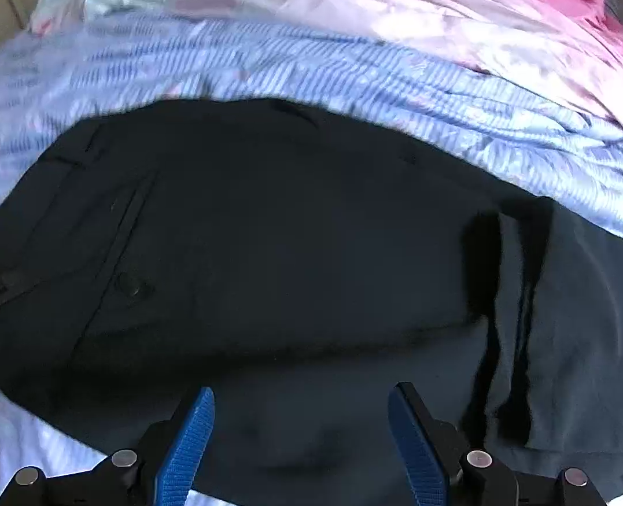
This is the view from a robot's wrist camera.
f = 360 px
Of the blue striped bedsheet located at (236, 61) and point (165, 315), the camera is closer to point (165, 315).
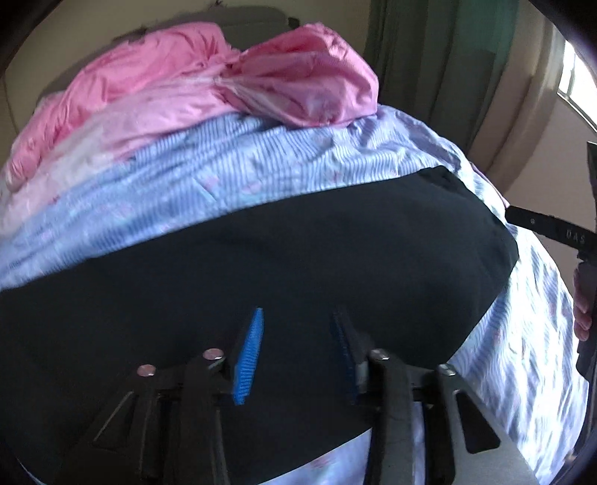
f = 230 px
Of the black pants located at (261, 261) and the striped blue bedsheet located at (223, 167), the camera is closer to the black pants.
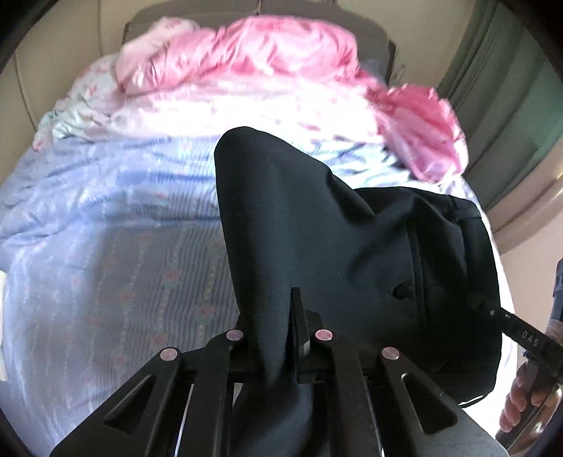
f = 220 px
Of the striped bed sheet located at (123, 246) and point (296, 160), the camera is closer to point (296, 160).
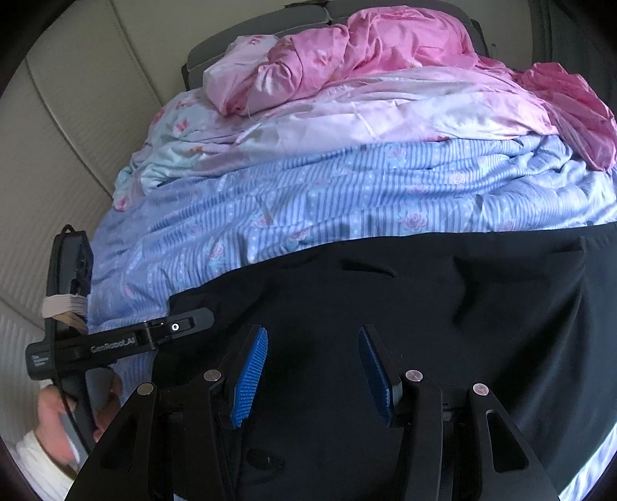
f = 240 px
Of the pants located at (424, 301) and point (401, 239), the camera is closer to the pants located at (424, 301).
